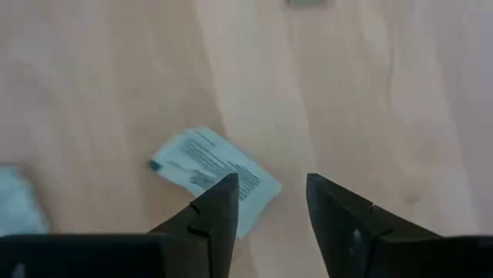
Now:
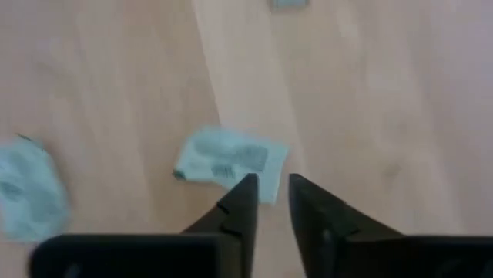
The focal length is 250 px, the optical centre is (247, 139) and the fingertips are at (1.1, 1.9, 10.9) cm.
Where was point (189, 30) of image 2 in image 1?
[189, 31]
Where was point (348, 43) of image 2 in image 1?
[372, 47]
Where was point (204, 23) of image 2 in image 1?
[207, 23]
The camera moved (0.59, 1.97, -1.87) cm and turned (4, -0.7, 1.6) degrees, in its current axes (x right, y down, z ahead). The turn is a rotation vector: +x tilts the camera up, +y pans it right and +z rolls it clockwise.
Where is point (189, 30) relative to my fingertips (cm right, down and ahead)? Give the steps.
Match in image 1: (189, 31)
Lens distortion: small
Corrected for the turn = (189, 31) rotated by (-4, 0.7, -1.6) degrees = (191, 53)
Shift in y = 53 - 30 = 23 px
Pixels from centre = 53 - 139 = -86 px
Depth = (focal length * move down - pixels from centre * move ahead) / shift = (250 * 1.97 - (-86) * (-1.87)) / 23 = (492.5 - 160.82) / 23 = 331.68 / 23 = 14.4 cm
Right of the camera = (x - centre x) * depth / focal length = (189 - 247) * 14.4 / 250 = -3.3 cm
Down from the camera = (y - centre y) * depth / focal length = (30 - 139) * 14.4 / 250 = -6.3 cm
Offset = (right, down, depth) - fingertips = (-3.3, -6.3, 14.4) - (1.1, 1.9, 10.9) = (-4.4, -8.2, 3.5) cm
Would the fingertips close on that exact spot? no
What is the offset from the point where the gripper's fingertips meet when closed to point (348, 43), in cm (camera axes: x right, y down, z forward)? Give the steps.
Match in image 1: (372, 47)
Lens distortion: small
Corrected for the turn = (372, 47) rotated by (-4, 0.7, -1.6) degrees = (371, 62)
Shift in x = 371 - 348 = 23 px
Pixels from centre = 371 - 247 = 124 px
Depth = (focal length * move right - pixels from centre * move ahead) / shift = (250 * 0.59 - 124 * (-1.87)) / 23 = (147.5 - (-231.88)) / 23 = 379.38 / 23 = 16.5 cm
Right of the camera = (x - centre x) * depth / focal length = (348 - 247) * 16.5 / 250 = 6.7 cm
Down from the camera = (y - centre y) * depth / focal length = (43 - 139) * 16.5 / 250 = -6.3 cm
Offset = (right, down, depth) - fingertips = (6.7, -6.3, 16.5) - (1.1, 1.9, 10.9) = (5.6, -8.2, 5.6) cm
Would the fingertips close on that exact spot? no
